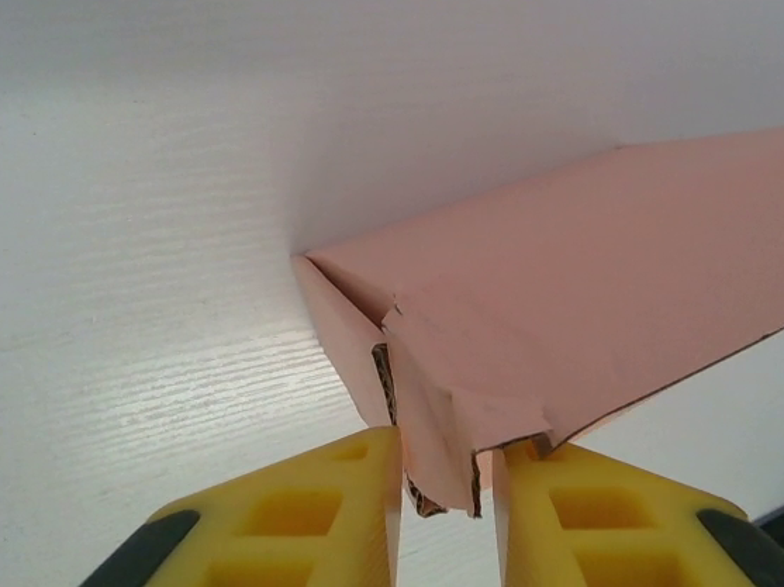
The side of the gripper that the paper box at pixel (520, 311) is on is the right.
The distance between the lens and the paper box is 0.090 m.
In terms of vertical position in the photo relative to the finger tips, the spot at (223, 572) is further down.
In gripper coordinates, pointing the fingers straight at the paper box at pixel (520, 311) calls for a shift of 0.013 m right and 0.023 m up.
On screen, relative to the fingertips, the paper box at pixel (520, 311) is higher.
